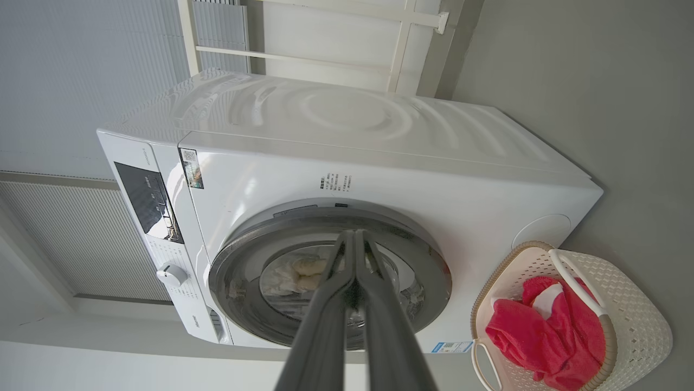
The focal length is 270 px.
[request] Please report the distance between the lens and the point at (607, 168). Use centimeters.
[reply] Around 45.1 centimeters.
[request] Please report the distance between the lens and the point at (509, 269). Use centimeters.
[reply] Around 51.0 centimeters.
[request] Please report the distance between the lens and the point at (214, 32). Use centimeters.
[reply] Around 107.3 centimeters.
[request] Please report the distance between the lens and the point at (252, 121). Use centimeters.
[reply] Around 46.8 centimeters.
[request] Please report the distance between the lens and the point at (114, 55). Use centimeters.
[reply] Around 109.6 centimeters.
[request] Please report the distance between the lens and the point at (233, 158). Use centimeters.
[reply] Around 39.8 centimeters.
